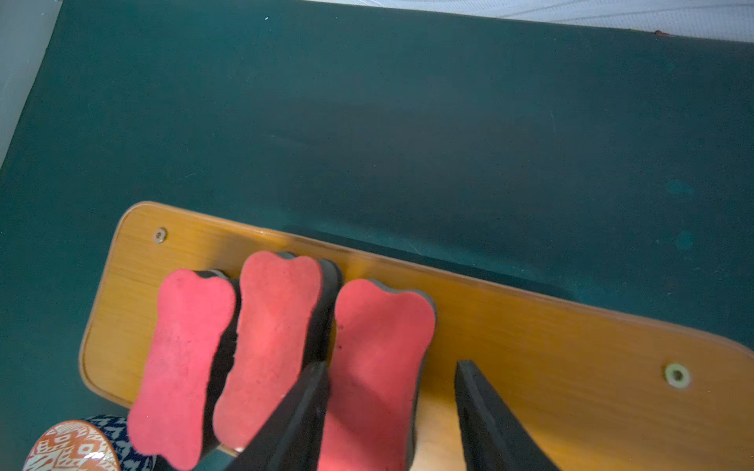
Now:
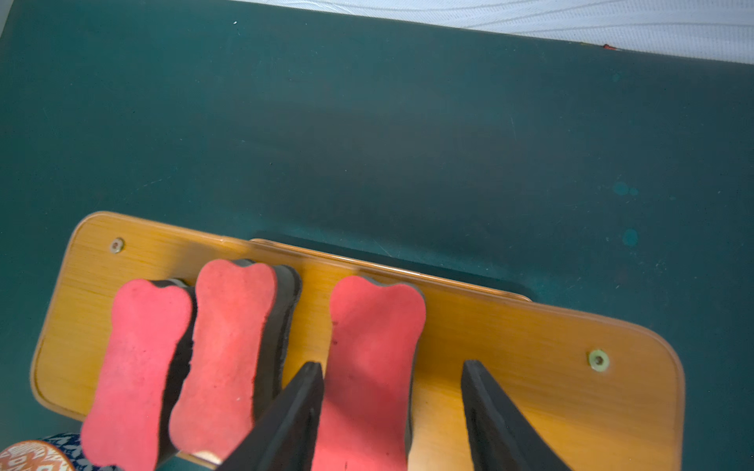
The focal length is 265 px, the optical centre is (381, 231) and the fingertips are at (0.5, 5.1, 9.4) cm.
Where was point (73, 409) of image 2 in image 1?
[119, 395]
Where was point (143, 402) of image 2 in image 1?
[188, 393]
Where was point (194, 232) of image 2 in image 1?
[235, 223]
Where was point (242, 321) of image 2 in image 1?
[286, 315]
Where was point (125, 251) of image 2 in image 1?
[168, 241]
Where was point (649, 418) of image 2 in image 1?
[740, 445]
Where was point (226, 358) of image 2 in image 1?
[270, 353]
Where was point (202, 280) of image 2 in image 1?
[247, 271]
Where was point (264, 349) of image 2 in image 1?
[309, 345]
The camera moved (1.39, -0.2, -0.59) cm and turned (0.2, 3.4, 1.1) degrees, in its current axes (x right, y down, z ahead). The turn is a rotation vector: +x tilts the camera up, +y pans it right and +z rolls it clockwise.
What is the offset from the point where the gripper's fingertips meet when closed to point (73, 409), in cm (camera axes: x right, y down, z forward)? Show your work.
In image 1: (119, 395)
Lens distortion: small
Corrected for the turn = (119, 395) rotated by (-0.2, -3.4, -1.1) degrees = (89, 412)
Disparity in x = 89 - 73 = 16 px
Pixels from centre = 89 - 381 = -292 px
Depth = (focal length * move right - pixels from centre * move ahead) / disparity = (265 * 1.39 - (-292) * (-0.59)) / 16 = (368.35 - 172.28) / 16 = 196.07 / 16 = 12.3 cm
Right of the camera: about -14.4 cm
Down from the camera: about 7.8 cm
From the fingertips = (right, down, depth) - fingertips = (-14.4, 7.8, 12.3) - (0.5, 5.1, 9.4) = (-14.9, 2.7, 2.9) cm
Would closing now pinch that exact spot? no
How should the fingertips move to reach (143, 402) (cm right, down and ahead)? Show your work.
In image 1: (188, 393)
Lens distortion: small
Corrected for the turn = (188, 393) rotated by (-0.2, -3.4, -1.1) degrees = (166, 406)
Disparity in x = 166 - 143 = 23 px
Pixels from centre = 166 - 381 = -215 px
Depth = (focal length * move right - pixels from centre * move ahead) / disparity = (265 * 1.39 - (-215) * (-0.59)) / 23 = (368.35 - 126.85) / 23 = 241.5 / 23 = 10.5 cm
Right of the camera: about -9.5 cm
Down from the camera: about 6.3 cm
From the fingertips = (right, down, depth) - fingertips = (-9.5, 6.3, 10.5) - (0.5, 5.1, 9.4) = (-10.0, 1.2, 1.1) cm
Would closing now pinch that exact spot? no
